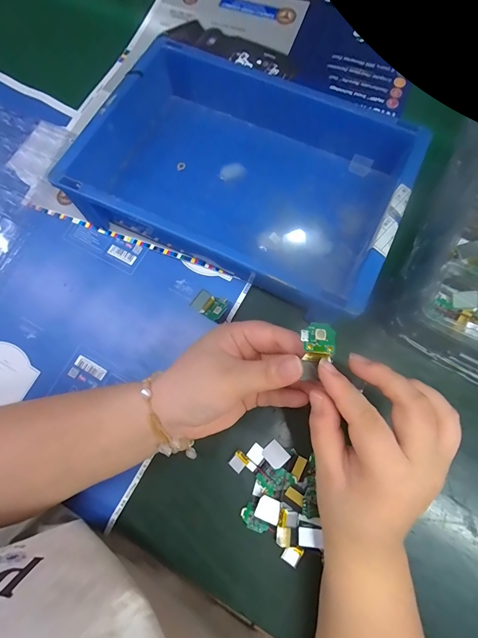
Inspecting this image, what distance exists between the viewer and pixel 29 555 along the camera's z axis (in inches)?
8.09

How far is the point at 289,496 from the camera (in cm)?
28.2

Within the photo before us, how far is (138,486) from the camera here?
0.30m

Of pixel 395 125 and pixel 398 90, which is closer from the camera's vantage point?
pixel 395 125

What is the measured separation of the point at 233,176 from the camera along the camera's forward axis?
35.7cm

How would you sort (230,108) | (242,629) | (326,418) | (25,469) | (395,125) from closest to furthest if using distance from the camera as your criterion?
(326,418) < (25,469) < (242,629) < (395,125) < (230,108)

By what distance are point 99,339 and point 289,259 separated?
210 millimetres

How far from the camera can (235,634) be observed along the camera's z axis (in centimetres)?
25.1

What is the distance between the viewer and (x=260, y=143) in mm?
373

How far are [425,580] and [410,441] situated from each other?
0.606 feet

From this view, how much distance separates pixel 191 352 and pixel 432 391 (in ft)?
0.55

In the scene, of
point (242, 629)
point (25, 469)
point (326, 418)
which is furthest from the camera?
point (242, 629)

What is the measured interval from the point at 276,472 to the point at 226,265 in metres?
0.20

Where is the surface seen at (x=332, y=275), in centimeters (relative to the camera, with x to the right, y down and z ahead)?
(9.2, -4.3, 32.0)

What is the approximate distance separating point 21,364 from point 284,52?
50.9 centimetres

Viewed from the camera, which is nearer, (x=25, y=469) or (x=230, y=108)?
(x=25, y=469)

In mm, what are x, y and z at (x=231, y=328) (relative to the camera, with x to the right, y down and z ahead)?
(-6, 7, 248)

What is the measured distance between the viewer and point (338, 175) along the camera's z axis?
366mm

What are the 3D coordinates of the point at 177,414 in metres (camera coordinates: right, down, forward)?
(-0.044, 0.068, 0.232)

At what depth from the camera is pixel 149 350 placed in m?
0.33

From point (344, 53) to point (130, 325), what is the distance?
0.45m

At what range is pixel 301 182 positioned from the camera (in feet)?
1.19
